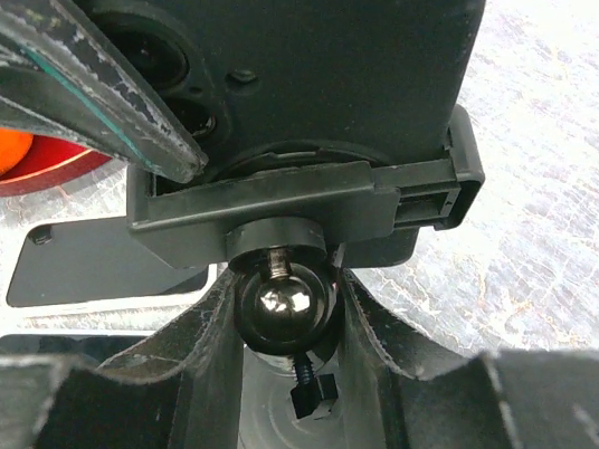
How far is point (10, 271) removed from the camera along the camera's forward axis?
32.7 centimetres

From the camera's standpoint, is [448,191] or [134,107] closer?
[134,107]

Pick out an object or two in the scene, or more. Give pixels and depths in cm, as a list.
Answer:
- black phone stand (301, 202): 10.8 cm

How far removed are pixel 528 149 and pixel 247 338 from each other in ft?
1.055

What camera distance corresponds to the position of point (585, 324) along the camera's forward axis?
0.898 ft

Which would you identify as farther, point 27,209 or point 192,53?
point 27,209

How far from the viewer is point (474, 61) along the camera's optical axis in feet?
1.331

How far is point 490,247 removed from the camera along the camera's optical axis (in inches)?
12.06

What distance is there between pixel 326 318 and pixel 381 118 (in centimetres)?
5.0

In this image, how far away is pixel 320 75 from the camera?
83 mm

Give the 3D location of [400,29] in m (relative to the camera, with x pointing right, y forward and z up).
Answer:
(0.017, 0.073, 0.033)

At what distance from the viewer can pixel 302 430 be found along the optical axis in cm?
25.5

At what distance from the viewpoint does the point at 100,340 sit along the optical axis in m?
0.283

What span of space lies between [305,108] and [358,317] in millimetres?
49

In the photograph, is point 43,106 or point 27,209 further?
point 27,209

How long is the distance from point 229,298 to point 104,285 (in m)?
0.222

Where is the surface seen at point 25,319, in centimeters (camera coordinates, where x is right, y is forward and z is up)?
(-19.0, 30.1, -6.6)

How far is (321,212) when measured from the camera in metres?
0.113
